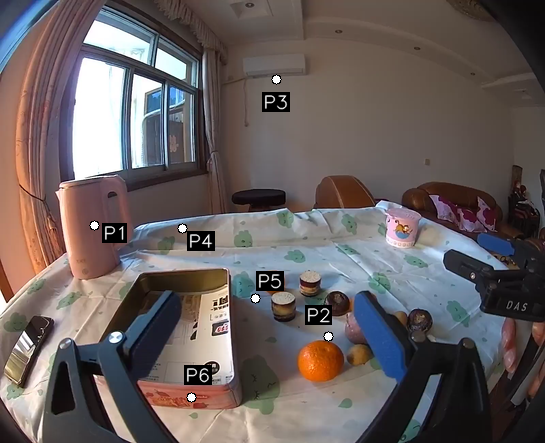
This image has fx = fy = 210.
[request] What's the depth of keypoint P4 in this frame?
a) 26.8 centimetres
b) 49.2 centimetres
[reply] b) 49.2 centimetres
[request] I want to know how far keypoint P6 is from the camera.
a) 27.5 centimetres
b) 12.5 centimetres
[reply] b) 12.5 centimetres
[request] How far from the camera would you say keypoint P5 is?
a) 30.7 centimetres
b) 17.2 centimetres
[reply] a) 30.7 centimetres
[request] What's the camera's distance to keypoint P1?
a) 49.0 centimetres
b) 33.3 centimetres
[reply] b) 33.3 centimetres
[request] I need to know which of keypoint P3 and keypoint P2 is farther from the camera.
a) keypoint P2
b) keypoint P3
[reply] b) keypoint P3
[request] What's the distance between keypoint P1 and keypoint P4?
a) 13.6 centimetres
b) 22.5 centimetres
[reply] b) 22.5 centimetres
